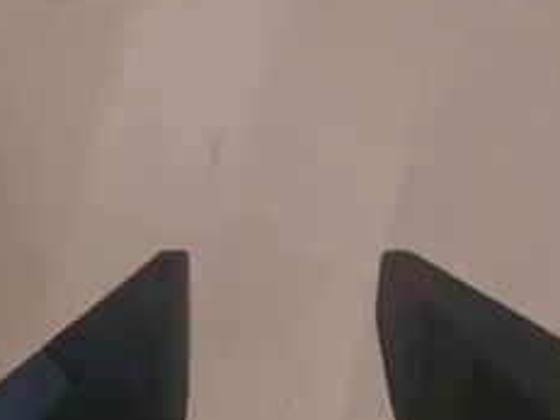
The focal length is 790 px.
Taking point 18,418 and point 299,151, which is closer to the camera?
point 18,418

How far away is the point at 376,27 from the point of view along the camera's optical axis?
25.1cm

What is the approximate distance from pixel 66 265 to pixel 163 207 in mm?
34

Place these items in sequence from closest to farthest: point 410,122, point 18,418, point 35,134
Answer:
point 18,418
point 35,134
point 410,122

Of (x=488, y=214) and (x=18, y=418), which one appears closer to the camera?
(x=18, y=418)

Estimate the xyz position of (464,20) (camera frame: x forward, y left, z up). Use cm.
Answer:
(25.7, -5.8, 6.0)

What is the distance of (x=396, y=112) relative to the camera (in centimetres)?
25.1

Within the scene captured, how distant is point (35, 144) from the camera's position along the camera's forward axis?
230 millimetres

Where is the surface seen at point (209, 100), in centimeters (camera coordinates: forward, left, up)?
(24.0, 2.2, 3.3)

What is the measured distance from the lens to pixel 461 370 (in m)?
0.08

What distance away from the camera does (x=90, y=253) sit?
0.23 metres

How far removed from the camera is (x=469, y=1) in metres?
0.26

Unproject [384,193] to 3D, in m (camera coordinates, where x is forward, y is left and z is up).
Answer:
(0.249, -0.032, 0.005)

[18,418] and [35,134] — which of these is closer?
[18,418]

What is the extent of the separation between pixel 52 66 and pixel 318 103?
0.270 feet

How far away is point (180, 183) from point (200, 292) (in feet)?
0.11

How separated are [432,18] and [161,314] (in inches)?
7.62

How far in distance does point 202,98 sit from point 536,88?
10.8cm

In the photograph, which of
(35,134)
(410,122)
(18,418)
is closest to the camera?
(18,418)

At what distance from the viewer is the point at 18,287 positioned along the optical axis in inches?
8.93

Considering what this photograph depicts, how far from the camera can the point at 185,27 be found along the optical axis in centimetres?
24.0

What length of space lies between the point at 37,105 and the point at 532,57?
0.16 m

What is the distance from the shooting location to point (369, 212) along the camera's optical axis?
0.814ft
